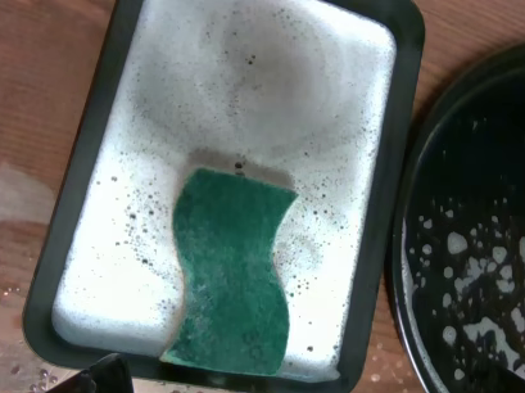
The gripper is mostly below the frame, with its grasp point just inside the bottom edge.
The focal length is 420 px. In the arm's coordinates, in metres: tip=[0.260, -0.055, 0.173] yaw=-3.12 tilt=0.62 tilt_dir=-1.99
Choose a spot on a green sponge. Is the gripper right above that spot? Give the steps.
Green sponge: pixel (229, 278)
Where the gripper would land: (221, 315)
Offset right in the image ≈ 0.003 m
Offset up in the image ≈ 0.021 m
Image right, in the arm's axes = (cos(yaw), sin(yaw)) = (cos(-3.12), sin(-3.12)) = (-1.000, -0.022)
Image up, in the arm's axes = (-sin(yaw), cos(yaw)) = (0.022, -1.000)
Move = offset right × image right + offset up × image up = 0.003 × (-1.000, -0.022) + 0.021 × (0.022, -1.000) = (-0.003, -0.021) m
Goal = tip + move = (0.260, -0.055) + (-0.003, -0.021) = (0.257, -0.076) m
Length of the move = √((-0.003)² + (-0.021)²) = 0.021 m
Lined up (within 0.02 m)? 0.021 ≥ 0.02, so no
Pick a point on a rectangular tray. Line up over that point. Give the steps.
Rectangular tray: pixel (392, 153)
Where the gripper would land: (221, 315)
Offset right in the image ≈ 0.117 m
Offset up in the image ≈ 0.108 m
Image right, in the arm's axes = (cos(yaw), sin(yaw)) = (cos(-3.12), sin(-3.12)) = (-1.000, -0.022)
Image up, in the arm's axes = (-sin(yaw), cos(yaw)) = (0.022, -1.000)
Move = offset right × image right + offset up × image up = 0.117 × (-1.000, -0.022) + 0.108 × (0.022, -1.000) = (-0.115, -0.111) m
Goal = tip + move = (0.260, -0.055) + (-0.115, -0.111) = (0.145, -0.166) m
Length of the move = √((-0.115)² + (-0.111)²) = 0.160 m
Already lined up (within 0.02 m)? 0.160 ≥ 0.02, so no
